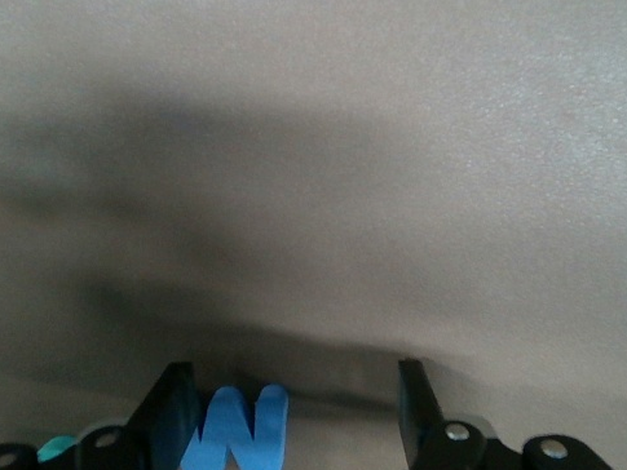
EE-frame vertical error the blue m-like letter: down by 0.01 m
left or right the blue m-like letter: left
viewer distance to the blue m-like letter: 0.15 m
